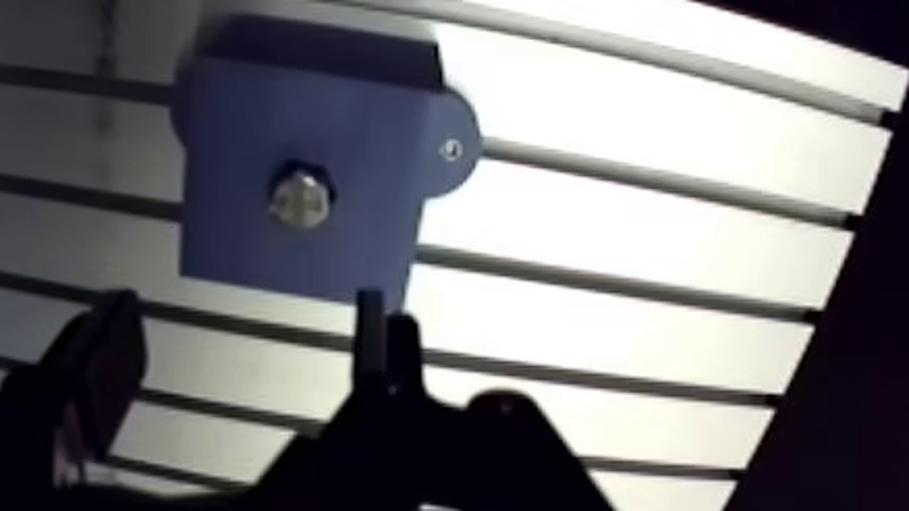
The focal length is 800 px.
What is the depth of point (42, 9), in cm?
28.5
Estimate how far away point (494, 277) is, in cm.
33.2
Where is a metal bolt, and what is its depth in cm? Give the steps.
Pixel: (301, 196)
Endpoints: (272, 190), (331, 207)
Size in pixels = √((331 − 272)² + (207 − 190)²) = 61 px
Real size ≈ 1.8 cm
Depth = focal length × real size ÷ size in pixels = 800 × 1.8 ÷ 61 = 23.6 cm
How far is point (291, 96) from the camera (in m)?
0.23
